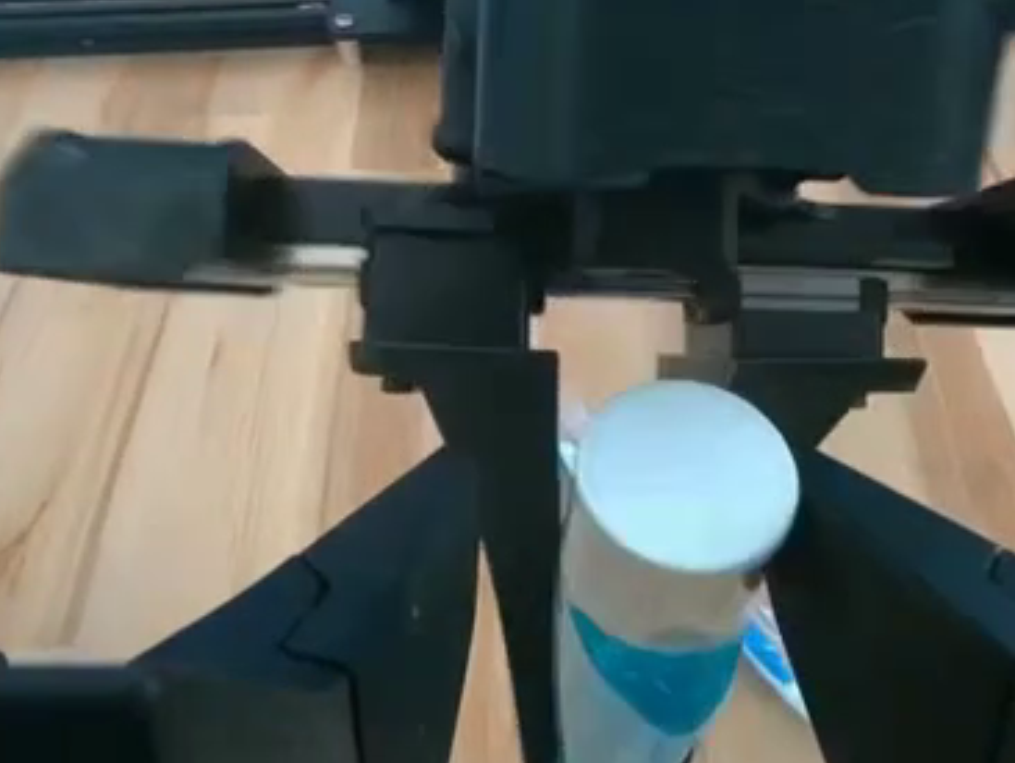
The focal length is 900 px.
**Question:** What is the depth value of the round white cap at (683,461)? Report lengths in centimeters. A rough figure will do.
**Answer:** 9 centimeters

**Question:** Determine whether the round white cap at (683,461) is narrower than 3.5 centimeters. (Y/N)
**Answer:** Y

